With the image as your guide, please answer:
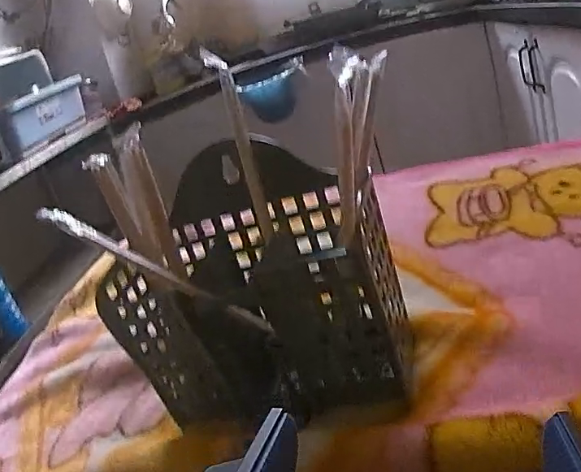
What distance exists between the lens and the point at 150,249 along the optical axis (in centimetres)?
33.6

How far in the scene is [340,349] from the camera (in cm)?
27.0

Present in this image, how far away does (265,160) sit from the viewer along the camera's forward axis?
0.306 meters

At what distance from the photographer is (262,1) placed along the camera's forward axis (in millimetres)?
1941

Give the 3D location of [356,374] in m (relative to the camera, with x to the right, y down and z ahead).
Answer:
(0.036, 0.079, 0.276)

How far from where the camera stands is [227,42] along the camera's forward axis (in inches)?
77.48

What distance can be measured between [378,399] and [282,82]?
1.256 meters

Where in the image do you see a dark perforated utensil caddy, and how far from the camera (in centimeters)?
[295, 317], 26.5 centimeters

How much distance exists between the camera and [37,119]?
1.364 m

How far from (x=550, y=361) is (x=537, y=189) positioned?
0.259 metres

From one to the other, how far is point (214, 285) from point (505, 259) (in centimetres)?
22.3

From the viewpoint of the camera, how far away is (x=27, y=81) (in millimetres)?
1516

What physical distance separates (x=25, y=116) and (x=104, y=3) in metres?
0.732

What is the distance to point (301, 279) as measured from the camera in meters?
0.251

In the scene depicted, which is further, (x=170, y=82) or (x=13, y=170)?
(x=170, y=82)

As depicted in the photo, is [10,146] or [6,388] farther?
[10,146]

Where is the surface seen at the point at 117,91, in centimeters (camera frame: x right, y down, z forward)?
(-71.7, -58.0, 187.0)

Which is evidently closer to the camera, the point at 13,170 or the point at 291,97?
the point at 13,170
